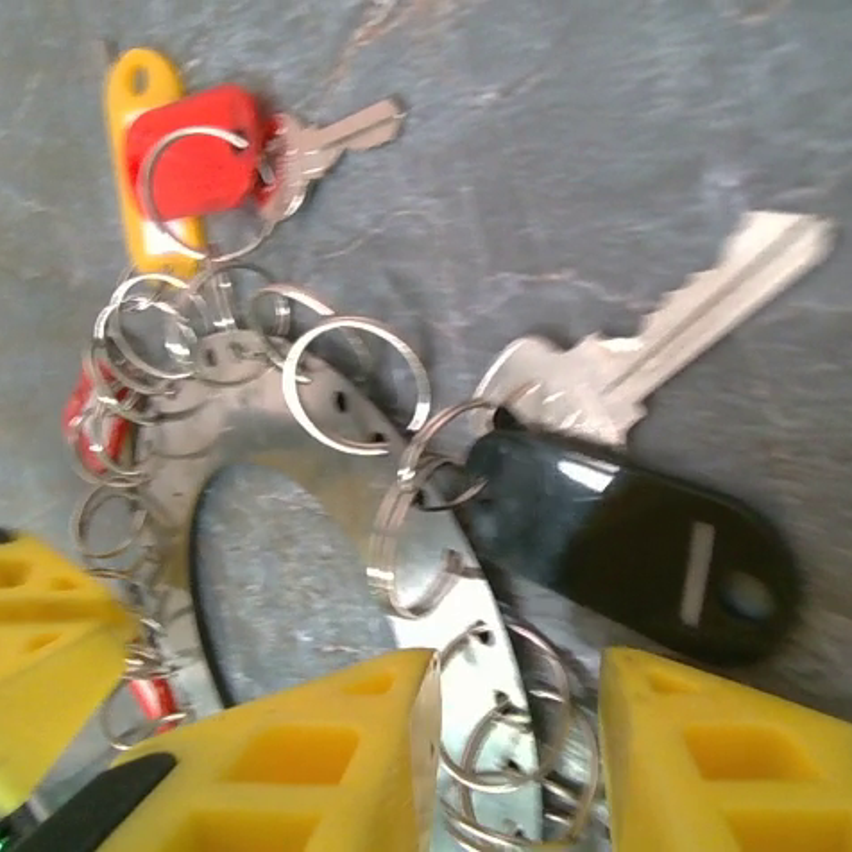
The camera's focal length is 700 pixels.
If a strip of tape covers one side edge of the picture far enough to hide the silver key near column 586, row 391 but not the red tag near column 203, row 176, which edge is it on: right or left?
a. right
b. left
a
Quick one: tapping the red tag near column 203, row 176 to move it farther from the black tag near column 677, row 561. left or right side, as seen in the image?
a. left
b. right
b
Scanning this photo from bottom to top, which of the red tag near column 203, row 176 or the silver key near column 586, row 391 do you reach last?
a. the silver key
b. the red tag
b
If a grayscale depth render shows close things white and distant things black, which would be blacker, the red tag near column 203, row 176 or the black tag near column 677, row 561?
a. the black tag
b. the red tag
b
